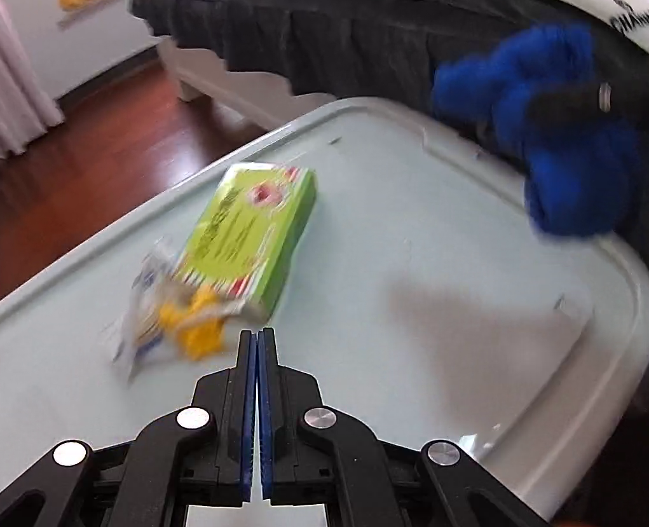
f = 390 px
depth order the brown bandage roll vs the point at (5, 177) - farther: not in this picture
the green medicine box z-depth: 29.9 cm
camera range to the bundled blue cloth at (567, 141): 13.1 cm
